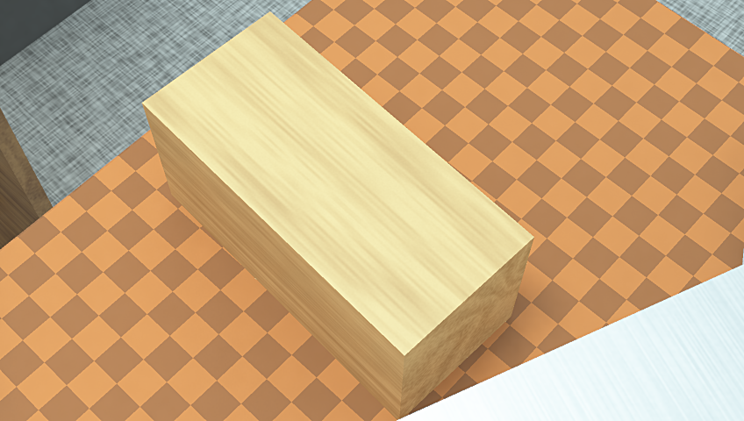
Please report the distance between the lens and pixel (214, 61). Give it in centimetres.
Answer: Approx. 36.8 centimetres
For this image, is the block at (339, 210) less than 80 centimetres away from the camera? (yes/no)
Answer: Yes
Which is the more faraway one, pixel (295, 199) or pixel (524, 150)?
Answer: Pixel (524, 150)
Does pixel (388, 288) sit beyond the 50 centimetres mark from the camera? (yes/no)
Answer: No
